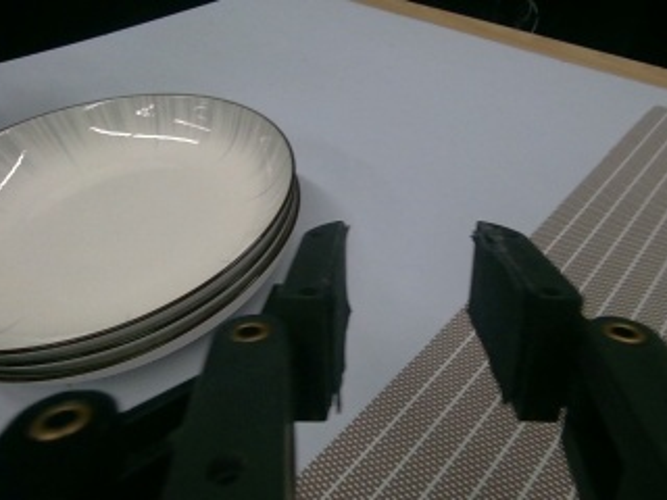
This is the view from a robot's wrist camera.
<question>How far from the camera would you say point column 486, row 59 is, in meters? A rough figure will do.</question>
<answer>around 0.41m</answer>
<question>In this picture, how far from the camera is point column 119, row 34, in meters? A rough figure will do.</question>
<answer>around 0.48m</answer>
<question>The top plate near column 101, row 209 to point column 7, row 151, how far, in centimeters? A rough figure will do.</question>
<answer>around 6cm</answer>
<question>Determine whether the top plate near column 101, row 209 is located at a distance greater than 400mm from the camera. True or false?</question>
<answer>false</answer>
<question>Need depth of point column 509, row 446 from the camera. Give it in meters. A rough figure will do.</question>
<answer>around 0.16m</answer>
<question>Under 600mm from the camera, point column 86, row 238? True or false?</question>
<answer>true</answer>
